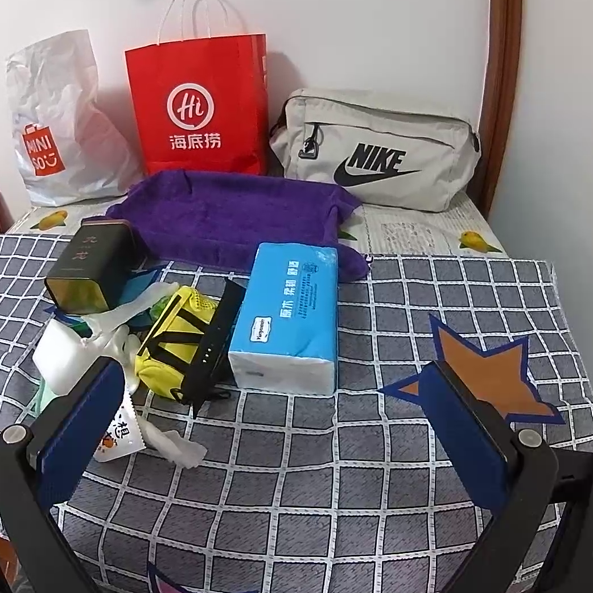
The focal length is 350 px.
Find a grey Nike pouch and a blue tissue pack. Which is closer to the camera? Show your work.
Grey Nike pouch: pixel (394, 151), depth ≈ 52.9 cm
Blue tissue pack: pixel (284, 339), depth ≈ 28.3 cm
Depths: 28.3 < 52.9
Answer: blue tissue pack
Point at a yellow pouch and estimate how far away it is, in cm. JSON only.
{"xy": [167, 351], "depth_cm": 30.1}
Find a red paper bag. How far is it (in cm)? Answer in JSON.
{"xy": [198, 95], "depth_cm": 53.4}
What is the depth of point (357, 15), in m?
0.541
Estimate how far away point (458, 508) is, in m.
0.194
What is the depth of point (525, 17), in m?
0.433
